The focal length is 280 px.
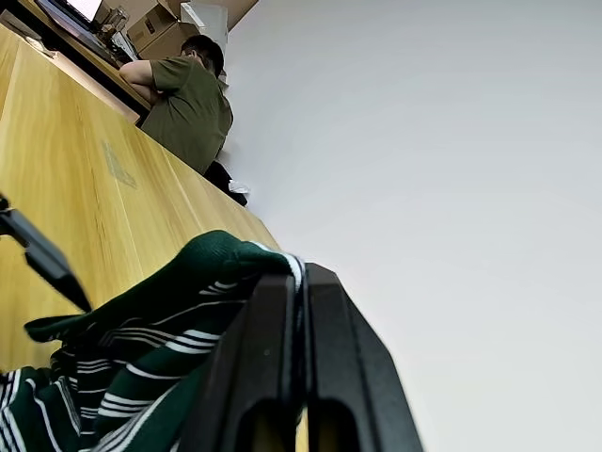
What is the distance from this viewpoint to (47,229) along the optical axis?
31.3 centimetres

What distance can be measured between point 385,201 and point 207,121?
0.77 m

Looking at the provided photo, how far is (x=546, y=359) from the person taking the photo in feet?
1.85

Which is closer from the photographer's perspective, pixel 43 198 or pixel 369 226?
pixel 43 198

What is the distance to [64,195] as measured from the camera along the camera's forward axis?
373mm

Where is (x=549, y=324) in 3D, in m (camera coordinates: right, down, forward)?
(0.506, 0.164, 0.582)

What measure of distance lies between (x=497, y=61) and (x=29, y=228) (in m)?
1.17

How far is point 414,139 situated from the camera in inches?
35.81

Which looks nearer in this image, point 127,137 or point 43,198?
point 43,198

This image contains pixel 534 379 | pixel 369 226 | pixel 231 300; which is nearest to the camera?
pixel 231 300

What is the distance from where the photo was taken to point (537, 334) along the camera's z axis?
0.59 meters

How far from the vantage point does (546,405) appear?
542 mm

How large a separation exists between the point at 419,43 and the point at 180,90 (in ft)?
2.94

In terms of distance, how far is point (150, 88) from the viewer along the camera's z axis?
3.659 feet

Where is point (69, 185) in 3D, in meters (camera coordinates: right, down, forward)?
(-0.322, -0.082, 0.395)

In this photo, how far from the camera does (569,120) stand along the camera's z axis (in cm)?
71.2

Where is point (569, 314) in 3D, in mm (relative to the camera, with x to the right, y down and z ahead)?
(539, 143, 571)

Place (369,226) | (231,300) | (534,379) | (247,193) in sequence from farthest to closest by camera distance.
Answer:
(247,193) > (369,226) > (534,379) > (231,300)

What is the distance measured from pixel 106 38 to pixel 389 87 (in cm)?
114.8

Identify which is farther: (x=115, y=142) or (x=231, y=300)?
(x=115, y=142)

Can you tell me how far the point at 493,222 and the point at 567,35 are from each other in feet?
2.04

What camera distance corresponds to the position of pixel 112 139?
61.1 cm

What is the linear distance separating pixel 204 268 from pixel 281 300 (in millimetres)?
43
